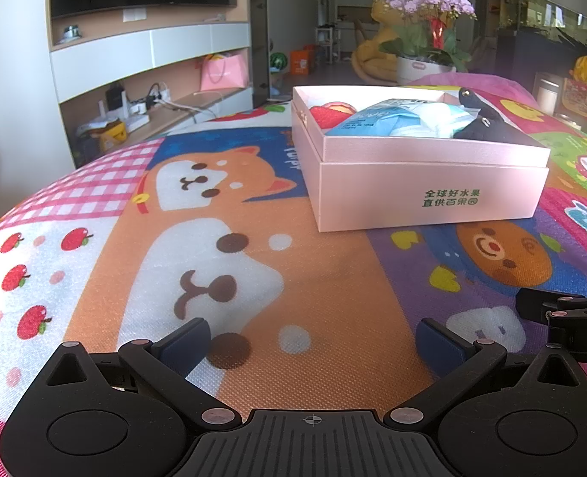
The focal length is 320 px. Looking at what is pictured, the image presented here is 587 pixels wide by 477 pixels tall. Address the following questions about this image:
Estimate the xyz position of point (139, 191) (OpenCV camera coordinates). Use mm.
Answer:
(-150, -47, 285)

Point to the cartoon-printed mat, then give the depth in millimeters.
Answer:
[268,288], 180 millimeters

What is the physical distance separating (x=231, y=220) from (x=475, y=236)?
0.18m

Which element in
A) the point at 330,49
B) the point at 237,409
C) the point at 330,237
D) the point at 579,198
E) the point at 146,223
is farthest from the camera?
the point at 330,49

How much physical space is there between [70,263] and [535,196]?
0.38 meters

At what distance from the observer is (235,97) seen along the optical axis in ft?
6.63

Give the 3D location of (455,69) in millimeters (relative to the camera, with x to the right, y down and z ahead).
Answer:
(606, -653, 984)

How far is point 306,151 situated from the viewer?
0.806 ft

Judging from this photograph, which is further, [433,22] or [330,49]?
[330,49]

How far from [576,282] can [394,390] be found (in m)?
0.17

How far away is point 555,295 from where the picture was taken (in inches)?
4.73

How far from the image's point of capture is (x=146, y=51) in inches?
45.75

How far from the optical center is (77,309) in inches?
6.58

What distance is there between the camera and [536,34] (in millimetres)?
1369

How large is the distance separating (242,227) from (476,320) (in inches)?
6.54

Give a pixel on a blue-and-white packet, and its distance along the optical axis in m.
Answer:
(397, 119), 0.207 m

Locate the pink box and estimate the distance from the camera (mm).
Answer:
(418, 177), 197 mm

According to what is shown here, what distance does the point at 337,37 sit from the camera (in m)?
4.71

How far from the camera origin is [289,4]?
331.9cm

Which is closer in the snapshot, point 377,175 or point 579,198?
point 377,175
